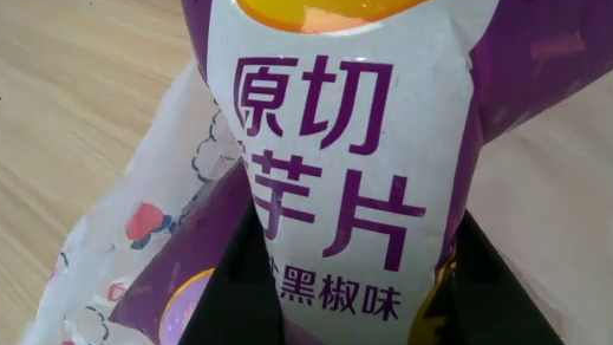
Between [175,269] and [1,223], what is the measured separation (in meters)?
0.310

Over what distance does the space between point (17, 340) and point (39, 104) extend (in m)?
0.231

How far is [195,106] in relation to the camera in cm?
21.3

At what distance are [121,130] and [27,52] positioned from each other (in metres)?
0.201

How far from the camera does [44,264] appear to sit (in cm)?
30.7

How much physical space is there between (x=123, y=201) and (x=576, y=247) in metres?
0.256

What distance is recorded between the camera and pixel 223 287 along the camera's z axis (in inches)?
3.12

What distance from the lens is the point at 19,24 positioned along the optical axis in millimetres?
480

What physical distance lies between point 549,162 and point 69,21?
0.511 m

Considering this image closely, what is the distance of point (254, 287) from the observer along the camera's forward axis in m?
0.079

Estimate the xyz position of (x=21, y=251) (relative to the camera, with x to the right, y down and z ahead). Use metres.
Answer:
(-0.232, 0.064, 0.319)

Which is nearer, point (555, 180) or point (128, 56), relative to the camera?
point (555, 180)

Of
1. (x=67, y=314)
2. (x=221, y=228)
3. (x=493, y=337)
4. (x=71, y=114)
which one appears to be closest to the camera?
(x=493, y=337)

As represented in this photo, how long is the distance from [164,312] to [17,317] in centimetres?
25.7

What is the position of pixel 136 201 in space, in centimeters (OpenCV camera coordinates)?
(-8.8, 1.5, 20.3)

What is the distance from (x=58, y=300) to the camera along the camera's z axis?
0.181m

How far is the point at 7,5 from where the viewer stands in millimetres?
508

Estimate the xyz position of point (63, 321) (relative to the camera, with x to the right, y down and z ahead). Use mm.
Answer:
(-112, 69, 179)

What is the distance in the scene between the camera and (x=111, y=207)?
7.87 inches

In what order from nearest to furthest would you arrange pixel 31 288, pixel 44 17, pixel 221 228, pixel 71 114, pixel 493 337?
pixel 493 337 < pixel 221 228 < pixel 31 288 < pixel 71 114 < pixel 44 17

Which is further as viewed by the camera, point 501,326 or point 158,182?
point 158,182

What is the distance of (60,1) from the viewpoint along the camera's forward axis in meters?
0.482

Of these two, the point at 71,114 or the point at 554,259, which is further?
the point at 71,114
